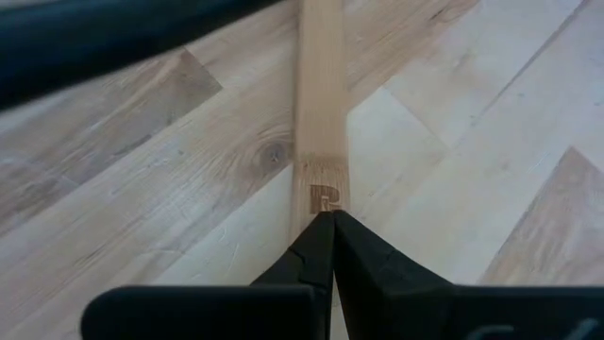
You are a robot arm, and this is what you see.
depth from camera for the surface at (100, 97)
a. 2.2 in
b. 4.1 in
b
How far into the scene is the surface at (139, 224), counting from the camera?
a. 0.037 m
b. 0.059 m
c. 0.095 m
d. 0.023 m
c
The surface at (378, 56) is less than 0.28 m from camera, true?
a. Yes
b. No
a
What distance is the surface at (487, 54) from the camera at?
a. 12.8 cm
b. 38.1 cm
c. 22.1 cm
a
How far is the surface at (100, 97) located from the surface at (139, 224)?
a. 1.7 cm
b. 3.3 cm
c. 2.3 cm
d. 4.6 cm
d
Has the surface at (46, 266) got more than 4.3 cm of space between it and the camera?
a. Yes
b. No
a
